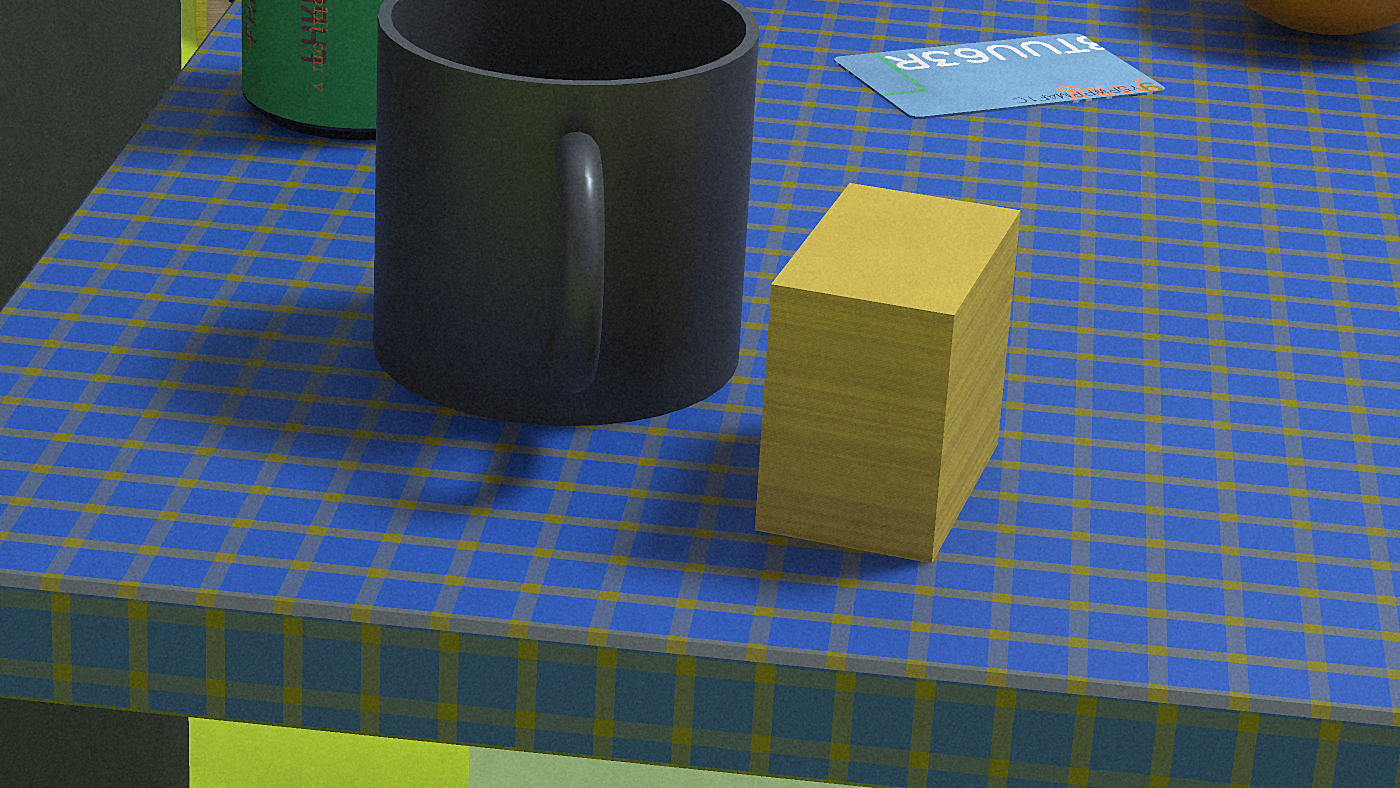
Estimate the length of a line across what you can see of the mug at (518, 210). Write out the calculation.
Actual size ≈ 8.7 cm
Edges: (375, 209), (747, 214)
Apparent size = √((747 - 375)² + (214 - 209)²) = 372 px
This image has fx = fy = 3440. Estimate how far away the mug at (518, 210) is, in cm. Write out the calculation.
Depth = focal length · actual size / apparent size = 3440 · 8.7 / 372 = 80.5 cm
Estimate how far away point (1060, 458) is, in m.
0.793
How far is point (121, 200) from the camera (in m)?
0.905
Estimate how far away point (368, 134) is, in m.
0.952
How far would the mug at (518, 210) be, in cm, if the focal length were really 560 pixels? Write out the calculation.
Depth = focal length · actual size / apparent size = 560 · 8.7 / 372 = 13.1 cm
